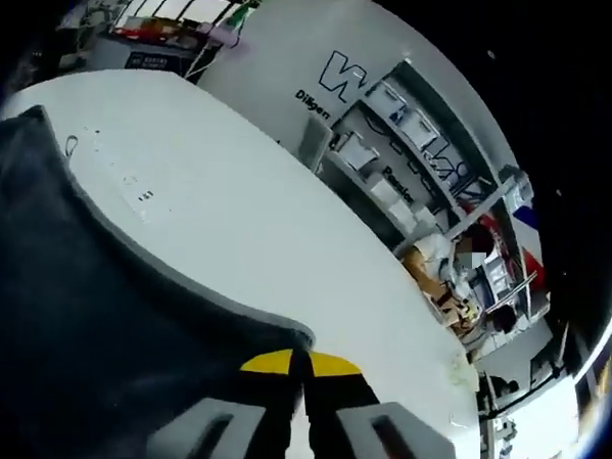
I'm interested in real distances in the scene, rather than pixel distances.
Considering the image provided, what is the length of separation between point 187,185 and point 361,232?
543mm

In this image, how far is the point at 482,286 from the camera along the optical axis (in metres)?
2.433

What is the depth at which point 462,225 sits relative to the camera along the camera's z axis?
1668 millimetres

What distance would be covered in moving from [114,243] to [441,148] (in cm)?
273.1

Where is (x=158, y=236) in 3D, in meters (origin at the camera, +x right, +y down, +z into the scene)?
(-0.169, 0.005, 0.206)

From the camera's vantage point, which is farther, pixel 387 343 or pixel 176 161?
pixel 387 343

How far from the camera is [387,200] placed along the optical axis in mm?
1880

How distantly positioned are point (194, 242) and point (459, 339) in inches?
53.24

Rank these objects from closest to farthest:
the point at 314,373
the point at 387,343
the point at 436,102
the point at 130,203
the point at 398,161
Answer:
the point at 314,373, the point at 130,203, the point at 387,343, the point at 436,102, the point at 398,161

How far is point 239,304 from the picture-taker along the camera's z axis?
22.7cm

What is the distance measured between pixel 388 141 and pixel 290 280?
2.272m

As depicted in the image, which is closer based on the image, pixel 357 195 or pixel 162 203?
pixel 162 203

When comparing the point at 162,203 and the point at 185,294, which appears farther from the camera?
the point at 162,203

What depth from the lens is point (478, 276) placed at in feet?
8.045

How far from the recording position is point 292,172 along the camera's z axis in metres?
0.623

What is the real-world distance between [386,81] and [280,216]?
2.243 metres

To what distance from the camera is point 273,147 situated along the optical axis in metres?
0.670

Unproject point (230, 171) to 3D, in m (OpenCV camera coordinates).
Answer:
(-0.149, -0.118, 0.401)

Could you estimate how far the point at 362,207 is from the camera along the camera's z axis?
2.362 m

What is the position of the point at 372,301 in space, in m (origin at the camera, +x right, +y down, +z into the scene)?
(0.150, 0.158, 0.448)

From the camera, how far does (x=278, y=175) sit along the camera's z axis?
541 millimetres

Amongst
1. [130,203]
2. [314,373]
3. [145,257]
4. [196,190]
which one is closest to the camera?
[314,373]

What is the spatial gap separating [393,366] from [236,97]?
2668 mm
